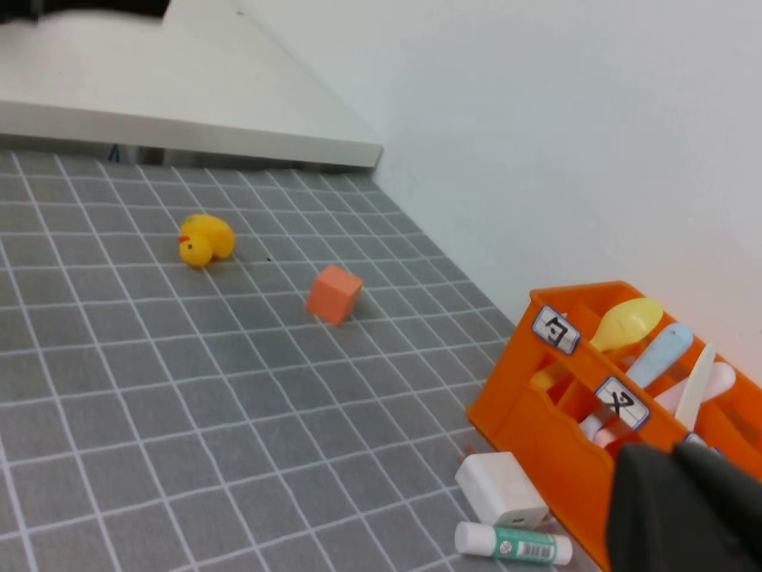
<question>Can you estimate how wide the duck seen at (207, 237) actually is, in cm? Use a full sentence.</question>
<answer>To grasp the duck seen at (207, 237), the gripper must open about 5 cm.</answer>
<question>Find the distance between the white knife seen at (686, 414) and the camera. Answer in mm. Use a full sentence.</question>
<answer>The white knife seen at (686, 414) has a depth from the camera of 493 mm.</answer>
